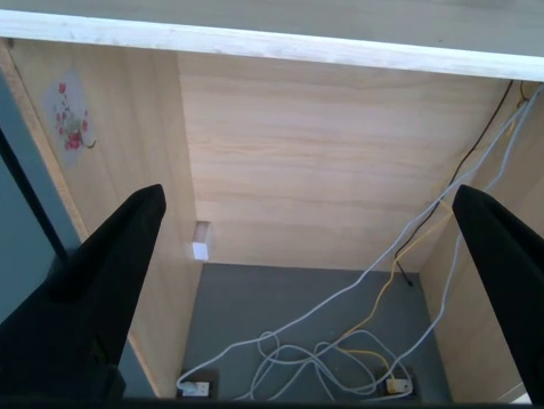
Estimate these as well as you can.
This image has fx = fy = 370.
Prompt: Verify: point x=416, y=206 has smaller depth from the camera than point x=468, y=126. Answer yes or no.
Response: no

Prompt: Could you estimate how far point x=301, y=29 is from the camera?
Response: approx. 0.214 m

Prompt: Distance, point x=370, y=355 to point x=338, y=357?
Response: approx. 0.101 m

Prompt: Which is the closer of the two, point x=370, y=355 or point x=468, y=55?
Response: point x=468, y=55

